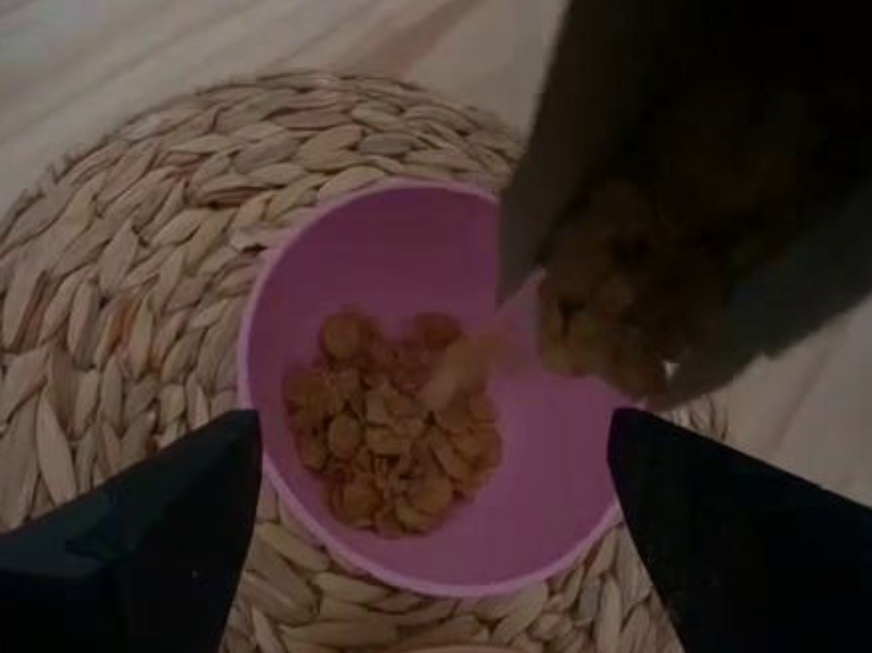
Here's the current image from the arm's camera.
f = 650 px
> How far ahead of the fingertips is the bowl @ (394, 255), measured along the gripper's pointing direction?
16.2 cm
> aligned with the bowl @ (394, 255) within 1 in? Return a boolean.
True
